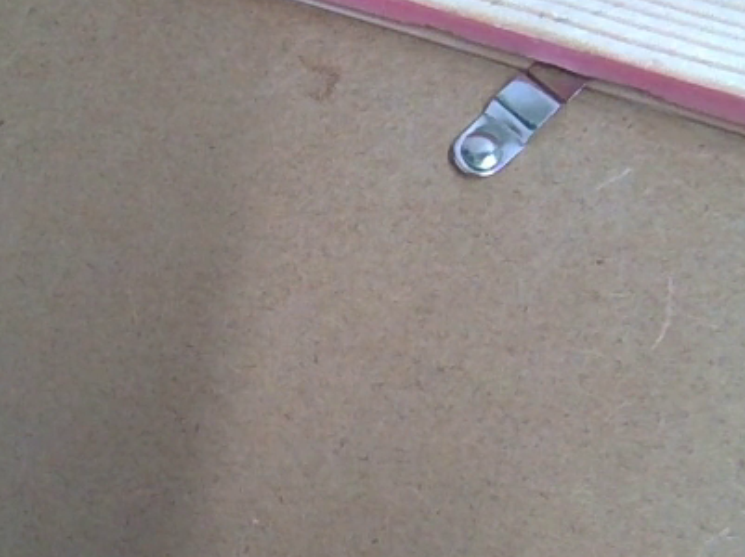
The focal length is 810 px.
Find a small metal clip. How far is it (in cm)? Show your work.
Pixel: (543, 88)
Endpoints: (460, 170), (560, 71)
Span in the image = sqrt((560 - 460)^2 + (170 - 71)^2) = 141 px
Actual span: about 1.9 cm
Depth = focal length * actual span / span in the image = 810 * 1.9 / 141 = 10.9 cm
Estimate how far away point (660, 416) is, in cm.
10.1
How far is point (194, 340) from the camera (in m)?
0.113
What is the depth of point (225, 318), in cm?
11.4
